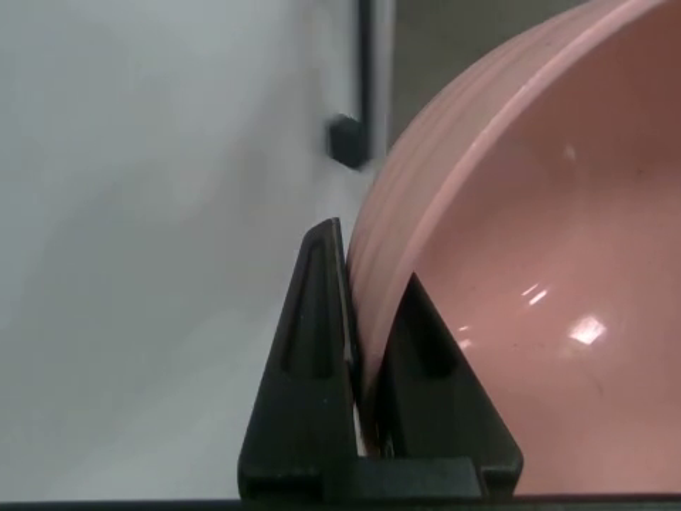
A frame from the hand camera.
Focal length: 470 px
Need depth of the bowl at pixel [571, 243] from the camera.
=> around 16.1 centimetres
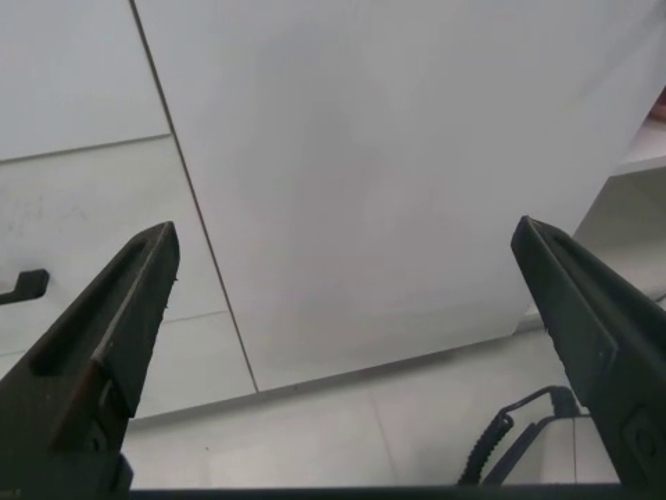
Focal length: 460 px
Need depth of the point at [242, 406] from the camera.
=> around 73.8 centimetres
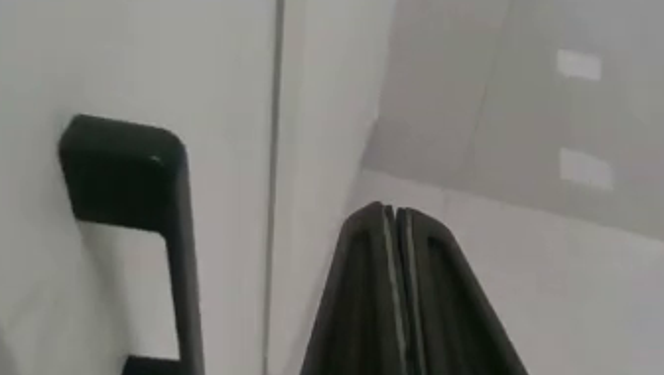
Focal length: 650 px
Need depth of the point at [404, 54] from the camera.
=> around 113.1 centimetres
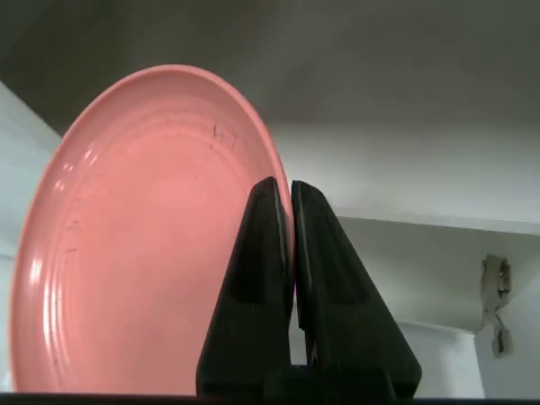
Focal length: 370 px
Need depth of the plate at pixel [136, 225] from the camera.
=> around 17.1 centimetres
